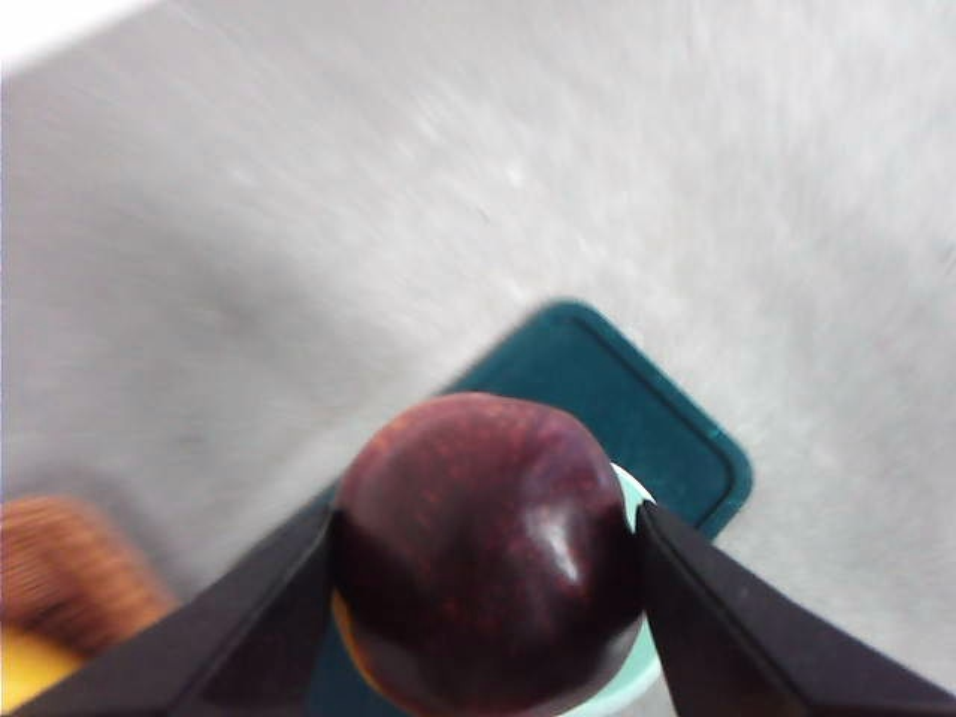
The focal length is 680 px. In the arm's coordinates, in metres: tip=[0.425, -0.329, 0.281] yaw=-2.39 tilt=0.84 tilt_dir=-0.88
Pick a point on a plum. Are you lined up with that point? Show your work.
Plum: at (484, 554)
Spot straight below the gripper: (494, 522)
Offset right in the image ≈ -0.003 m
Offset up in the image ≈ -0.009 m
Image right, in the arm's axes = (cos(yaw), sin(yaw)) = (cos(-2.39), sin(-2.39)) = (-0.731, -0.683)
Image up, in the arm's axes = (-sin(yaw), cos(yaw)) = (0.683, -0.731)
Move = offset right * image right + offset up * image up = -0.003 * (-0.731, -0.683) + (-0.009) * (0.683, -0.731) = (-0.004, 0.009) m
Target = tip + move = (0.425, -0.329) + (-0.004, 0.009) = (0.421, -0.320) m
Length of the move = sqrt((-0.004)^2 + 0.009^2) = 0.010 m
Lined up (within 0.02 m)? 0.010 < 0.02, so yes
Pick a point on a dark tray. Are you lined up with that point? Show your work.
Dark tray: at (598, 374)
Spot straight below the gripper: (494, 522)
Offset right in the image ≈ 0.081 m
Offset up in the image ≈ 0.153 m
Image right, in the arm's axes = (cos(yaw), sin(yaw)) = (cos(-2.39), sin(-2.39)) = (-0.731, -0.683)
Image up, in the arm's axes = (-sin(yaw), cos(yaw)) = (0.683, -0.731)
Move = offset right * image right + offset up * image up = 0.081 * (-0.731, -0.683) + 0.153 * (0.683, -0.731) = (0.045, -0.167) m
Target = tip + move = (0.425, -0.329) + (0.045, -0.167) = (0.470, -0.496) m
Length of the move = sqrt(0.045^2 + (-0.167)^2) = 0.173 m
Lined up (within 0.02 m)? 0.173 >= 0.02, so no
